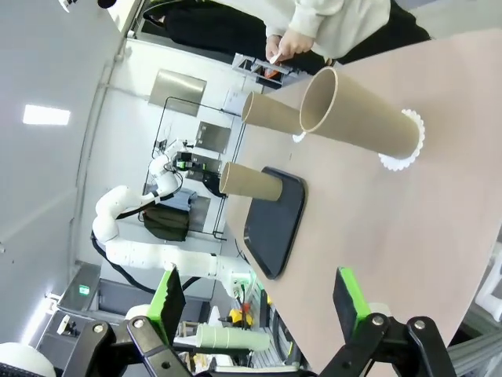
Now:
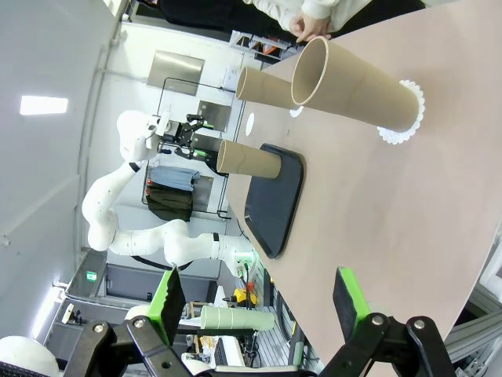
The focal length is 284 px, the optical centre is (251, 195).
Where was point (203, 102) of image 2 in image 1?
[203, 123]
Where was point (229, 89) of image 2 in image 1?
[229, 111]
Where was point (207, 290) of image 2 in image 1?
[200, 311]
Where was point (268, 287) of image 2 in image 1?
[265, 308]
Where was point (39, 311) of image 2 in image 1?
[30, 321]
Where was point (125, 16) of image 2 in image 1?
[130, 32]
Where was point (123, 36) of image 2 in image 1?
[128, 52]
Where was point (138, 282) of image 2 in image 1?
[131, 299]
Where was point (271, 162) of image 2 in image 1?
[273, 185]
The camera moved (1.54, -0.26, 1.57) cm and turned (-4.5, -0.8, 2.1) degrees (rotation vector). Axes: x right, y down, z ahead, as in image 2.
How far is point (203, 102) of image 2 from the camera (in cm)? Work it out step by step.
Match in image 1: (203, 123)
Lens distortion: small
Without the rotation = (203, 123) rotated by (4.5, 0.8, -2.1) degrees = (203, 101)
Disparity in y = 101 − 102 = -1 px, too small to triangulate
Depth ≈ 426.4 cm
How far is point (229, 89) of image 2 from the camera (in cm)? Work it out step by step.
Match in image 1: (229, 111)
Lens distortion: too large to triangulate
Depth ≈ 426.4 cm
